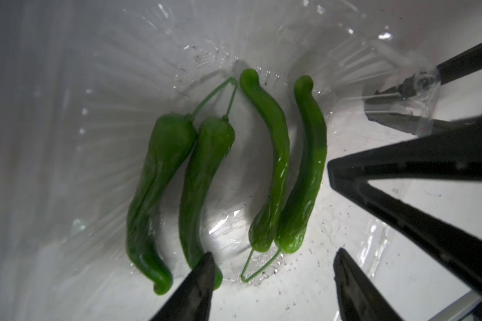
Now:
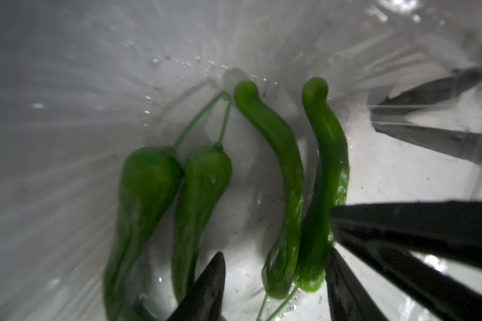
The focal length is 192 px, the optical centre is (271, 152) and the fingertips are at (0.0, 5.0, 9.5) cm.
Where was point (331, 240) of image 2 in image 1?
[311, 203]
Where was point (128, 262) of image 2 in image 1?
[151, 198]
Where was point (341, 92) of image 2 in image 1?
[327, 87]
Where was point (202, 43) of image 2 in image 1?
[221, 38]
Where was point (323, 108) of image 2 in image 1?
[308, 97]
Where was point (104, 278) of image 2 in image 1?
[130, 209]
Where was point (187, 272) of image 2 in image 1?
[195, 212]
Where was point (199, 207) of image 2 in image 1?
[209, 160]
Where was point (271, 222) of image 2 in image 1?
[260, 190]
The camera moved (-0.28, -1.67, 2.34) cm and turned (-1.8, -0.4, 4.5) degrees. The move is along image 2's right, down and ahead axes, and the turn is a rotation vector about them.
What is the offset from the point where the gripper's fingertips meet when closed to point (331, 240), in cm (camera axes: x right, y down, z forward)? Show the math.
In image 1: (311, 203)
Lens distortion: small
Corrected for the turn = (311, 203) rotated by (1.8, 0.4, -4.5) degrees = (316, 193)
Shift in y = 193 - 240 = -47 px
Pixels from centre = 193 - 152 = 41 px
Depth = (focal length * move down - pixels from centre * move ahead) / shift = (192 * (-1.67) - 41 * 2.34) / (-47) = (-320.64 - 95.94) / (-47) = -416.58 / (-47) = 8.9 cm
Right of the camera ≈ 2.8 cm
Down from the camera ≈ 3.8 cm
Offset = (right, down, depth) - fingertips = (2.8, 3.8, 8.9) - (0.0, 5.0, 9.5) = (2.8, -1.2, -0.6) cm
Would the fingertips close on that exact spot? maybe
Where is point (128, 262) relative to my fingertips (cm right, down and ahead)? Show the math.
In image 1: (151, 198)
Lens distortion: small
Corrected for the turn = (151, 198) rotated by (1.8, 0.4, -4.5) degrees = (157, 201)
Shift in y = 201 - 262 = -61 px
Pixels from centre = 201 - 152 = 49 px
Depth = (focal length * move down - pixels from centre * move ahead) / shift = (192 * (-1.67) - 49 * 2.34) / (-61) = (-320.64 - 114.66) / (-61) = -435.3 / (-61) = 7.1 cm
Right of the camera ≈ -5.4 cm
Down from the camera ≈ 3.8 cm
Offset = (right, down, depth) - fingertips = (-5.4, 3.8, 7.1) - (0.0, 5.0, 9.5) = (-5.4, -1.2, -2.4) cm
Would the fingertips close on that exact spot? no
